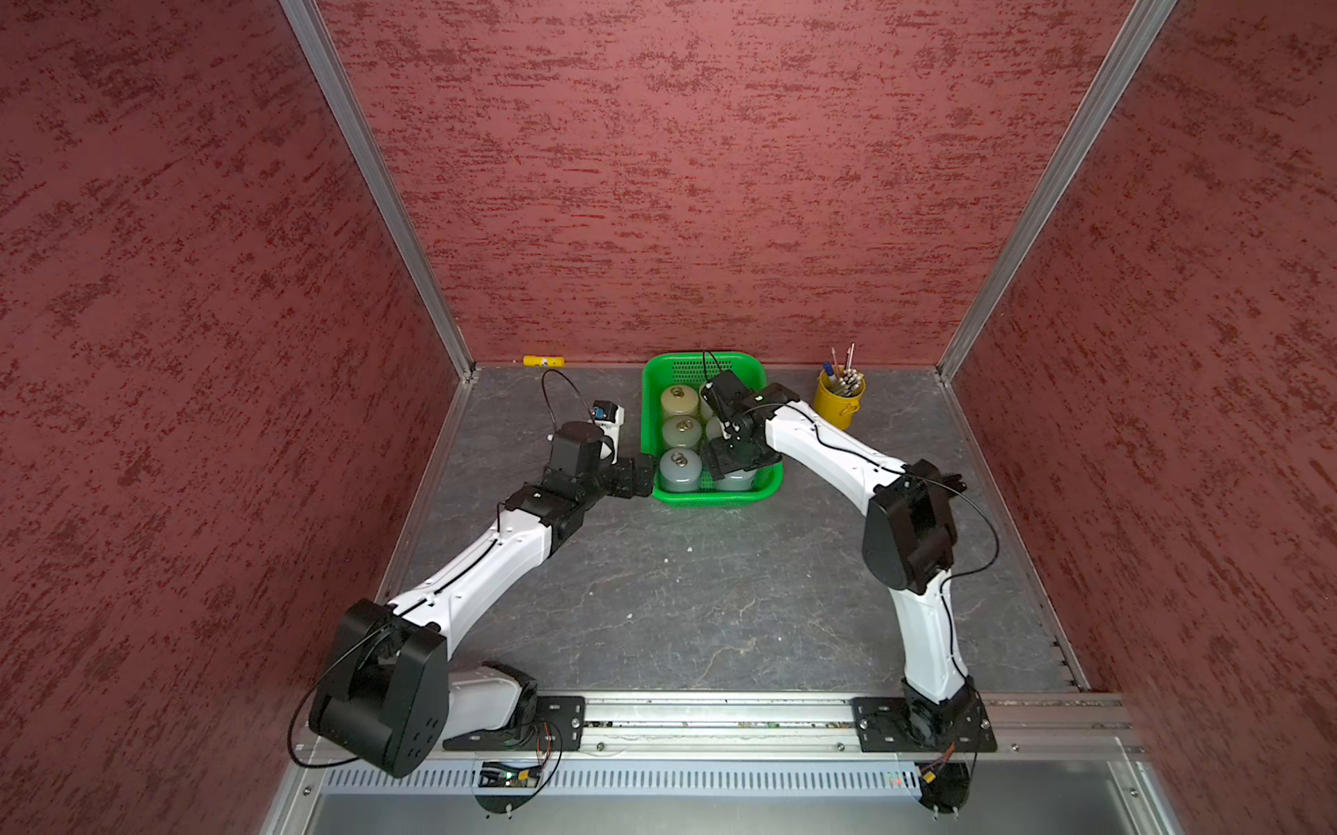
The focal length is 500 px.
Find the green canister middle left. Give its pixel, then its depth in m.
(680, 431), 0.997 m
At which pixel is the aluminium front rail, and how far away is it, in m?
(659, 722), 0.768 m
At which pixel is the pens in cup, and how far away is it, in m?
(846, 381), 0.976 m
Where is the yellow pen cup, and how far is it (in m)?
(841, 409), 1.051 m
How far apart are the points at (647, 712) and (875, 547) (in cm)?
45.8
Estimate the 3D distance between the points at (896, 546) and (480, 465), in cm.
83.7
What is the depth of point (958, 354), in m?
1.227
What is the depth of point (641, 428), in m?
0.990
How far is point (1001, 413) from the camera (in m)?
1.075
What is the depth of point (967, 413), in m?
1.200
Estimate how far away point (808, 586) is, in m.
0.893
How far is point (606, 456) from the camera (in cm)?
72.0
